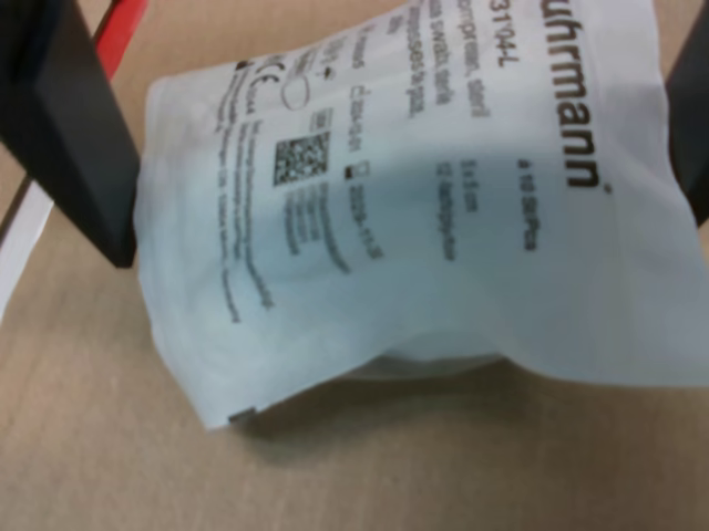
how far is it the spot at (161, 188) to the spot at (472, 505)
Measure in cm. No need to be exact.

About 7 centimetres apart.

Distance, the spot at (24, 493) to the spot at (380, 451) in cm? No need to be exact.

6 centimetres or so.

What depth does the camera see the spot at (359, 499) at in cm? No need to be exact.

The depth is 12 centimetres.

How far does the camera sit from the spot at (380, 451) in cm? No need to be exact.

12 centimetres or so.

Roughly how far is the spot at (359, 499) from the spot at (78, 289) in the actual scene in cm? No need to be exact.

The distance is about 7 centimetres.

